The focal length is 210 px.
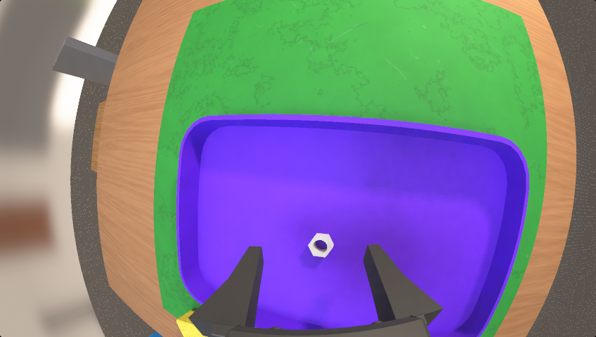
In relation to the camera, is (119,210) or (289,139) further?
(119,210)

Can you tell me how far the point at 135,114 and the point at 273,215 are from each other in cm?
26.5

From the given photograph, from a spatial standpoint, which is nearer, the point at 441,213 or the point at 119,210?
the point at 441,213

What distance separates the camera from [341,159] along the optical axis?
0.505ft

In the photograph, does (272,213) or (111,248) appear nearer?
(272,213)

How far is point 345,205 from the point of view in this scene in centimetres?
15.2

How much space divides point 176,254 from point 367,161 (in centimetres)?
23.3

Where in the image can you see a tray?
[355,199]

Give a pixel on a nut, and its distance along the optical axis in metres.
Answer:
(316, 249), 0.154 metres

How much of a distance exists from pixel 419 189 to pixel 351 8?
16.9 centimetres

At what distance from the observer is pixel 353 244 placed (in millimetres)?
150

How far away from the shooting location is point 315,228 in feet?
0.521

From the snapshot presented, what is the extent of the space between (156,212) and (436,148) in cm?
30.1

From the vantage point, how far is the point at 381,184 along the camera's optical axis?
14.5 centimetres

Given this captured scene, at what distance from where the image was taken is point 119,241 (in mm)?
264

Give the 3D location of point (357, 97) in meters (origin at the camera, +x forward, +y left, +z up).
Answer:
(0.154, -0.046, 0.055)

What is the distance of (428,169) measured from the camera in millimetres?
134

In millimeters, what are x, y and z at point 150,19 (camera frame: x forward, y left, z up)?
(261, 279, 282)

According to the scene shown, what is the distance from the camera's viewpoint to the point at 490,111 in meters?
0.119
